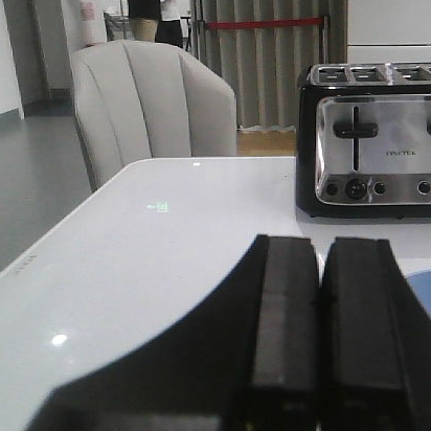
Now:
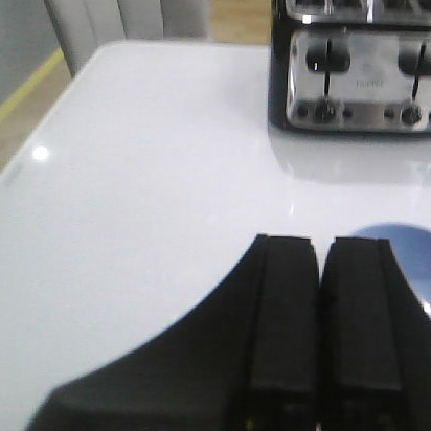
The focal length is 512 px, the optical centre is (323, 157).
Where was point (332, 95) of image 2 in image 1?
[362, 170]
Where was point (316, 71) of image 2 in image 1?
[344, 138]
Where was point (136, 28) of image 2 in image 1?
hidden
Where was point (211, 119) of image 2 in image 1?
[235, 209]
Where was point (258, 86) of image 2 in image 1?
[284, 183]
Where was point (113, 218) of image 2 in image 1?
[122, 294]
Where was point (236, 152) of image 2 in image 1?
hidden
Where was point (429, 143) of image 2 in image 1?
out of view
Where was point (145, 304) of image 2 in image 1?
hidden
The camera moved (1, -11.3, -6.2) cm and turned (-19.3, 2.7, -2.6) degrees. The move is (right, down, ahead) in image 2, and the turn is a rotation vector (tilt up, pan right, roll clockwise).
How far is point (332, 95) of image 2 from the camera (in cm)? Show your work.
In image 1: (362, 170)
Lens distortion: small
Corrected for the turn = (362, 170) rotated by (19.3, -2.7, 2.6) degrees = (342, -6)
Disparity in y = -6 − 95 = -101 px
Pixels from centre = -6 − 157 = -163 px
Depth = (focal length × move down − pixels from centre × move ahead) ÷ disparity = (512 × (-11.3) − (-163) × (-6.2)) ÷ (-101) = (-5785.6 − 1010.6) ÷ (-101) = -6796.2 ÷ (-101) = 67.3 cm
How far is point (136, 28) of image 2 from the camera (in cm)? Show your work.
In image 1: hidden, so can't triangulate
Estimated depth ≈ 166.3 cm
